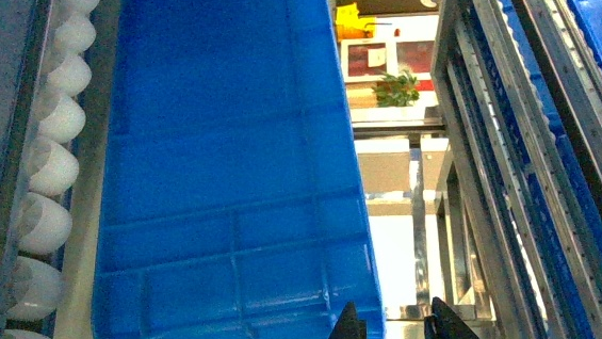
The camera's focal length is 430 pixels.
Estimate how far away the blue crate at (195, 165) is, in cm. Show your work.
Physical size ≈ 15.1 cm
Edges: (106, 165), (357, 165)
Size in the image = 357 - 106 = 251 px
Distance = focal length × physical size / size in the image = 430 × 15.1 / 251 = 25.9 cm
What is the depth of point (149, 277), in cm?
23.2
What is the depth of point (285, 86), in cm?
27.7
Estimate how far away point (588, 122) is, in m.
0.582
